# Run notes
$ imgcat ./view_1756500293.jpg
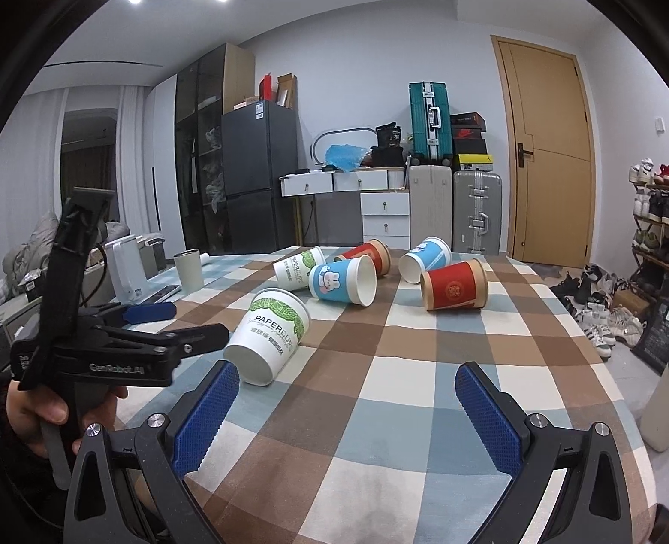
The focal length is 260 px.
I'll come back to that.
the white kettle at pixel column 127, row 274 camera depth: 0.7 metres
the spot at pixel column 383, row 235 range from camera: 1.9 metres
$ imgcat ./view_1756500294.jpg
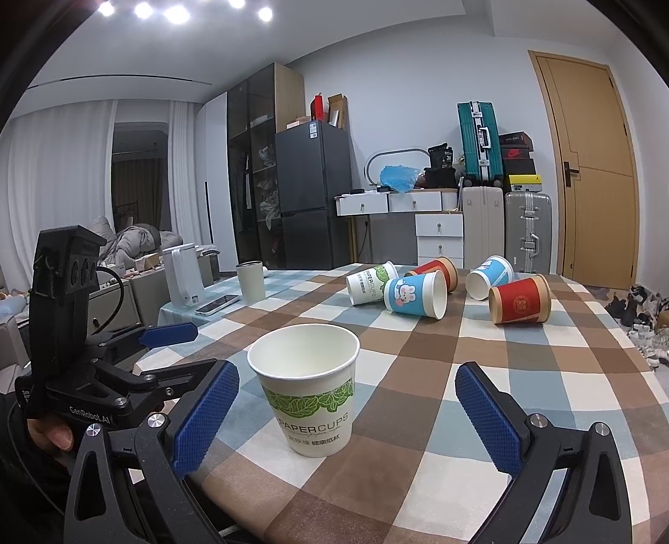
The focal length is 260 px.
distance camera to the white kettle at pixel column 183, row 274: 0.8 metres
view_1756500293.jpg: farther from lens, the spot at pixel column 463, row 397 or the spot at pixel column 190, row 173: The spot at pixel column 190, row 173
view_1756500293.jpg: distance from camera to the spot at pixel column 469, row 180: 1.5 metres
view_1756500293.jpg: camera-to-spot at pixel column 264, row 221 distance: 2.1 metres
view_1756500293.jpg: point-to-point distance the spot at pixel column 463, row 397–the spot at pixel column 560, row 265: 2.7 metres
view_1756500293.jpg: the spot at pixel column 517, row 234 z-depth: 1.9 metres
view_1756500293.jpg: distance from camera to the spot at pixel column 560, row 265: 1.8 metres
